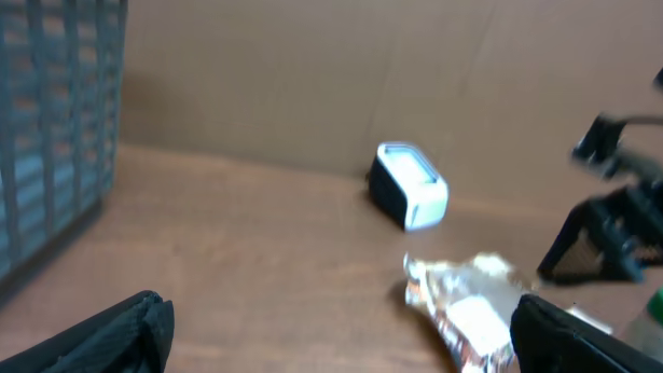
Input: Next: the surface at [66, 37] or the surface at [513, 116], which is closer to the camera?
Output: the surface at [66, 37]
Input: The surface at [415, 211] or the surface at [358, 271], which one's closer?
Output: the surface at [358, 271]
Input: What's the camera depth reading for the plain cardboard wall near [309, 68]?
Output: 56.4 cm
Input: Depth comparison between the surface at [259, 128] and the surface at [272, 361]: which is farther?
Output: the surface at [259, 128]
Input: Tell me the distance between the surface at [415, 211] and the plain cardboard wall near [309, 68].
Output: 28.1 cm
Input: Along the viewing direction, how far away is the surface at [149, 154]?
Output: 57.7 cm
